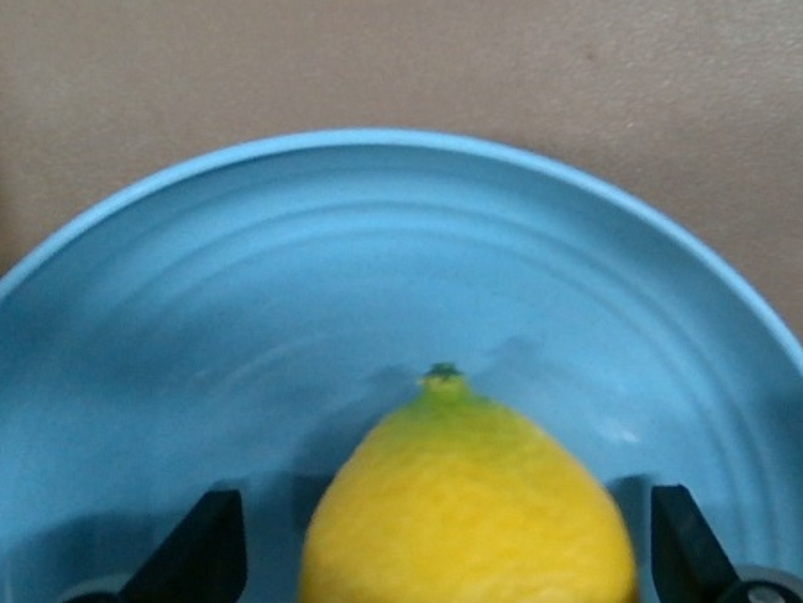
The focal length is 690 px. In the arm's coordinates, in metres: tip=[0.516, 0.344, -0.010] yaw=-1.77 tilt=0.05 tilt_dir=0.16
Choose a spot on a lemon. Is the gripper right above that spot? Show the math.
Lemon: pixel (471, 543)
Spot straight below the gripper: (450, 496)
Gap right in the picture: about 0.008 m
Gap up in the picture: about 0.019 m (as if seen from straight overhead; perspective puts the point's pixel below the landing spot)
Picture right, in the arm's axes = (cos(yaw), sin(yaw)) = (cos(-1.77), sin(-1.77)) = (-0.198, -0.980)
Picture up, in the arm's axes = (-sin(yaw), cos(yaw)) = (0.980, -0.198)
Move = gap right * picture right + gap up * picture up = 0.008 * (-0.198, -0.980) + 0.019 * (0.980, -0.198) = (0.017, -0.012) m
New position = tip + move = (0.516, 0.344) + (0.017, -0.012) = (0.533, 0.332) m
Length of the move = sqrt(0.017^2 + (-0.012)^2) = 0.021 m
Lined up (within 0.02 m)? 0.021 >= 0.02, so no
